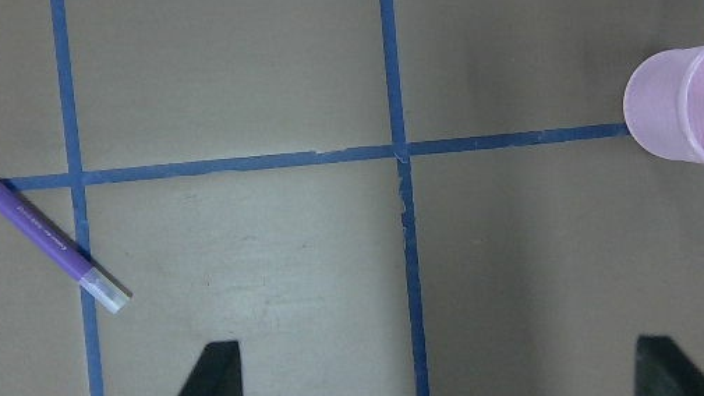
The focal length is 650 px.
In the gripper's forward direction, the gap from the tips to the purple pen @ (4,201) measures 30 cm.
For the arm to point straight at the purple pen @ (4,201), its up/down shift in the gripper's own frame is 4 cm down.
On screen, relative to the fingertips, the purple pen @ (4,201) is higher.
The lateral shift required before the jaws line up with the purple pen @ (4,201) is 29 cm left.
